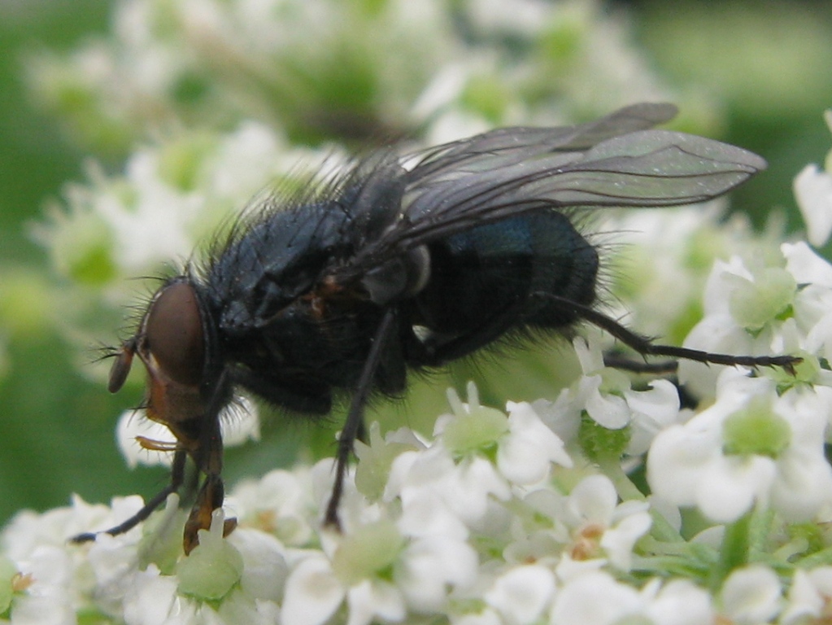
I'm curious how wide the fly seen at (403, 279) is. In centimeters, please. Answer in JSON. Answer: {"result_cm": 0.4}
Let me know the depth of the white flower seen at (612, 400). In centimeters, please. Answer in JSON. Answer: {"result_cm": 3.6}
